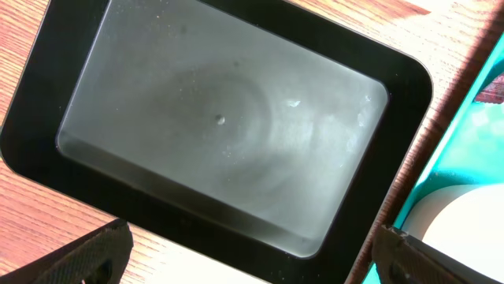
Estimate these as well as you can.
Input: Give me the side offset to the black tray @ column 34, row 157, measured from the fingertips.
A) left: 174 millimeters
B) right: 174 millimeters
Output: A
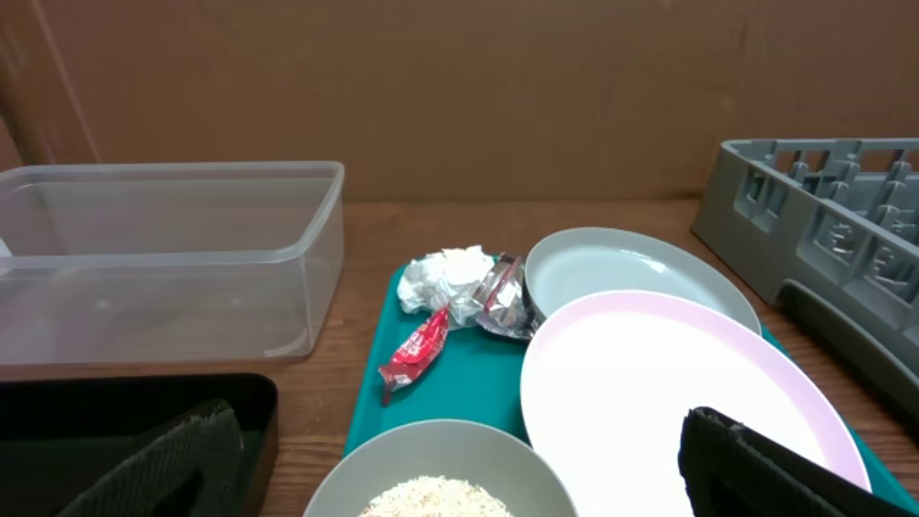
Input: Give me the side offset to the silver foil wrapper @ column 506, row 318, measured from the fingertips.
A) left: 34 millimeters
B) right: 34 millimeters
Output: B
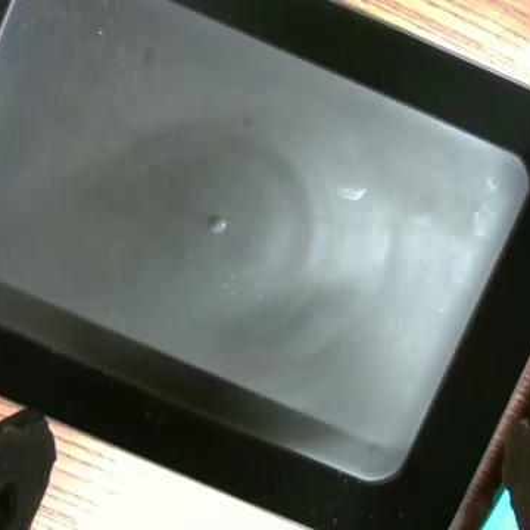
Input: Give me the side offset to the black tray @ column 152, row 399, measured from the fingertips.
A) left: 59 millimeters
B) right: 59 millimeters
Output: A
